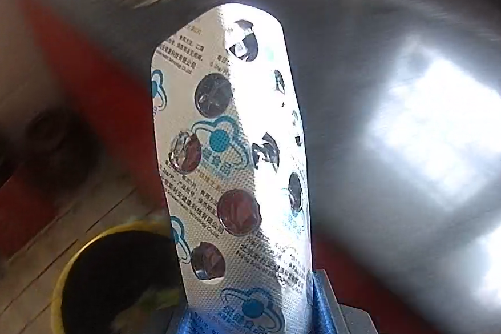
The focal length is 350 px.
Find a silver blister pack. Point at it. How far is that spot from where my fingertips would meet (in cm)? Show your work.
Where the fingertips would meet: at (252, 285), depth ≈ 13.1 cm
Silver blister pack: at (228, 128), depth ≈ 8.8 cm
Ahead = object depth - fingertip depth = 8.8 - 13.1 = -4.3 cm
Right of the fingertips ≈ -0.6 cm
Down from the fingertips ≈ -5.1 cm
Distance = √(ahead² + right² + down²) = √((-4.3)² + (-0.6)² + (-5.1)²) = 6.7 cm
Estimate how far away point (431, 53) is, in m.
0.27
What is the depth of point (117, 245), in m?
0.51
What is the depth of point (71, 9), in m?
0.29
